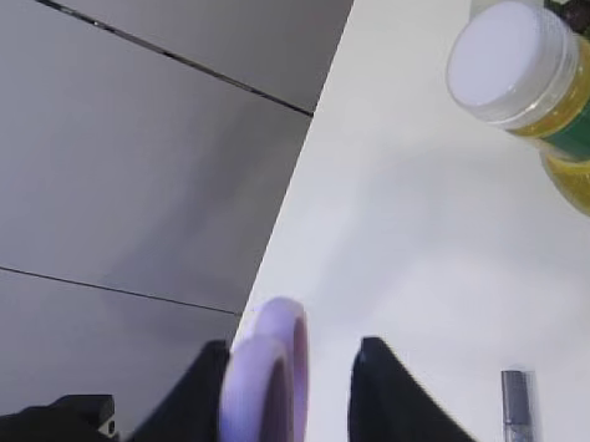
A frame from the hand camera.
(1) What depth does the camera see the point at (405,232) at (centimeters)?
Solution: 52.8 centimeters.
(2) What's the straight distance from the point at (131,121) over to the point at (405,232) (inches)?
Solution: 24.6 inches.
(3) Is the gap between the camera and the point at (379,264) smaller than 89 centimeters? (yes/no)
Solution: Yes.
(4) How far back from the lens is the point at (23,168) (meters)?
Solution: 0.967 meters.
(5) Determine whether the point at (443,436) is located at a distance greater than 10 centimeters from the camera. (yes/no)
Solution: No.
